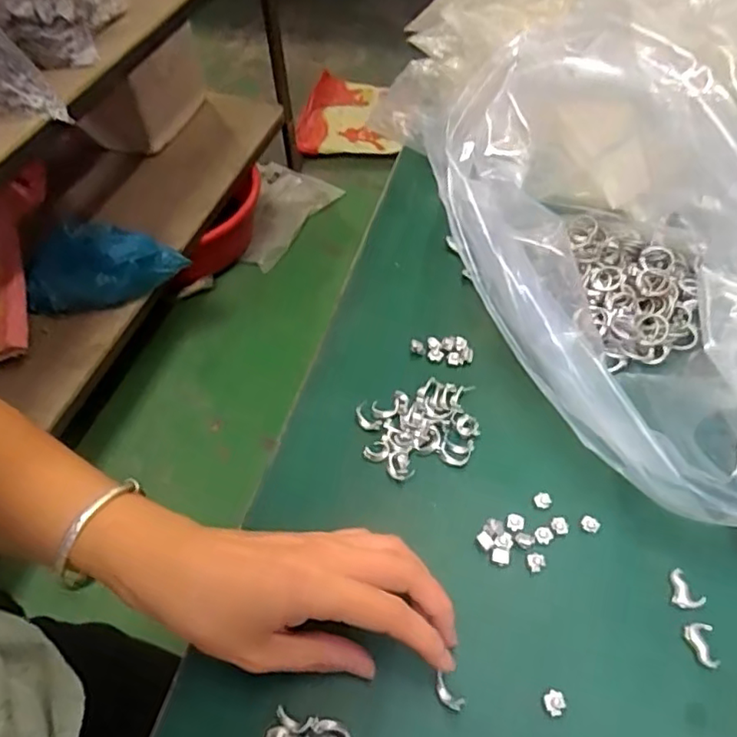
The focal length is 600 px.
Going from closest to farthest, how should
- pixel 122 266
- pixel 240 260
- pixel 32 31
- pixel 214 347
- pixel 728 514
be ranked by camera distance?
pixel 728 514 < pixel 32 31 < pixel 122 266 < pixel 214 347 < pixel 240 260

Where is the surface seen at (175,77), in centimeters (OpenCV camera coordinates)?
(-44.7, -67.2, 139.6)

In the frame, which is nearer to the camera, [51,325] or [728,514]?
[728,514]

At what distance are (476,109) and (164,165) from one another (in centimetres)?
131.7

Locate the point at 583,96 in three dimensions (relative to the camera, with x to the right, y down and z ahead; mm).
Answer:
(101, -128, 284)

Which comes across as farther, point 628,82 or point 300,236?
point 300,236

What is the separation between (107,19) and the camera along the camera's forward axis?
100.1 centimetres

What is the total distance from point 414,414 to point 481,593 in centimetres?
11.1

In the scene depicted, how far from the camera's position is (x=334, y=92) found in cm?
186.2

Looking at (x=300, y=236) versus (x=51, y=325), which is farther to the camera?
(x=300, y=236)

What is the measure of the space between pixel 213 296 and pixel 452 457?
3.790 ft

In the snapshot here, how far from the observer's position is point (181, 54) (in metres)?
1.40

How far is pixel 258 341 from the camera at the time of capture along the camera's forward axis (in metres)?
1.37

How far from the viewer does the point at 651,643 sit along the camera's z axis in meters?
0.30

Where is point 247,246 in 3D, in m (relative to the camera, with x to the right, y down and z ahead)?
(-0.301, -0.305, 1.502)

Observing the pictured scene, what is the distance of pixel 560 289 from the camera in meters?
0.30

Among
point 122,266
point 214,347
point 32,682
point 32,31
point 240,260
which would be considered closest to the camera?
point 32,682

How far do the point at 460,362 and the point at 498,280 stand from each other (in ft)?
0.39

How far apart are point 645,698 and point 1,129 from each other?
969 mm

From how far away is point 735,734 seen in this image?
273mm

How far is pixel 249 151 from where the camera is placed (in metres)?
1.48

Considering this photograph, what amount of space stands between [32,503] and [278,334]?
1.08 meters

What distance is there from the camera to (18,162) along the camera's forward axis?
127.4 cm
